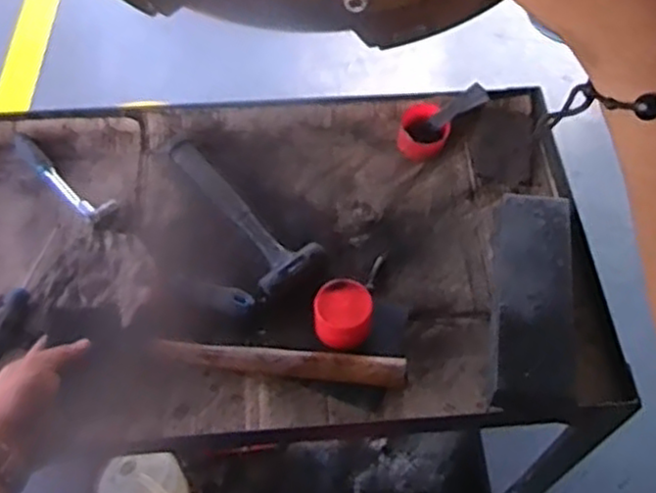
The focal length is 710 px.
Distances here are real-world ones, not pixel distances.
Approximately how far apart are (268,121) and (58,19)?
1.663 meters

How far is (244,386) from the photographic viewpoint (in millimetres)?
828

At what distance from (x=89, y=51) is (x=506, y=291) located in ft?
6.458

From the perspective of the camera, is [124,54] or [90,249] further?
[124,54]

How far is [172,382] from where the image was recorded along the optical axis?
0.784m

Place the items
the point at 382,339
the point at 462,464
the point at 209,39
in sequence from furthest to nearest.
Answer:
1. the point at 209,39
2. the point at 462,464
3. the point at 382,339

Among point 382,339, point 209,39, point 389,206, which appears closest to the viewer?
point 382,339

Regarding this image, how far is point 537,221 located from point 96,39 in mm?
1928

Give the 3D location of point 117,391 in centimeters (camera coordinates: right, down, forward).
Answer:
(-21.5, 14.7, 74.3)

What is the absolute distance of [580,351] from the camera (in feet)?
2.646

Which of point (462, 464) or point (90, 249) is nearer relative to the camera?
point (90, 249)

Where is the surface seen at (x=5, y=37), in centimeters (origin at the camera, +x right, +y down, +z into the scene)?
(-104.1, -67.3, 228.8)

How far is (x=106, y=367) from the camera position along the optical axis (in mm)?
729

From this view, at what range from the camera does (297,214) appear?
92.0 cm

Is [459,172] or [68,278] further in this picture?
[459,172]

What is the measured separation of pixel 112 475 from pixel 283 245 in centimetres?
59.9

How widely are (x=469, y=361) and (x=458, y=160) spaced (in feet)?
0.934

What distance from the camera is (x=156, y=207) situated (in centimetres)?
94.2

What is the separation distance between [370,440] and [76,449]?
34.96 inches

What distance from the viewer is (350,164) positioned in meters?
0.965

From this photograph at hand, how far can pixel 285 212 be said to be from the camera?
0.918 metres

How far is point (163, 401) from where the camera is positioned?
2.558 feet

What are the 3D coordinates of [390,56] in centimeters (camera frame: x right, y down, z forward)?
(18.3, -56.0, 207.4)
